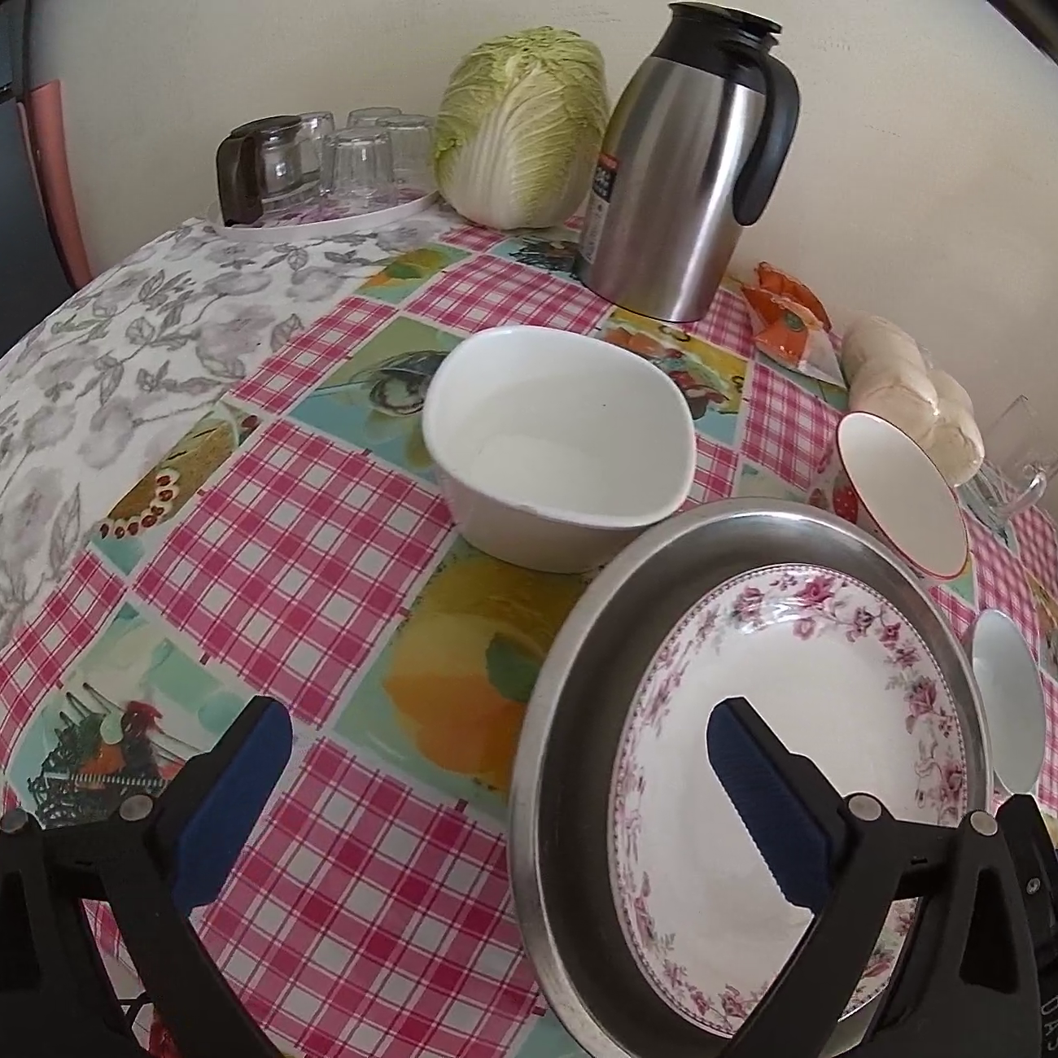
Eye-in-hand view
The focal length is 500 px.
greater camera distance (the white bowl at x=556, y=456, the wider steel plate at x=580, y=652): the white bowl
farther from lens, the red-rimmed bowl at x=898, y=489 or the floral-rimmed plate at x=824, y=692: the red-rimmed bowl
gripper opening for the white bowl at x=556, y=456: 4.2 inches
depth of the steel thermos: 9.8 inches
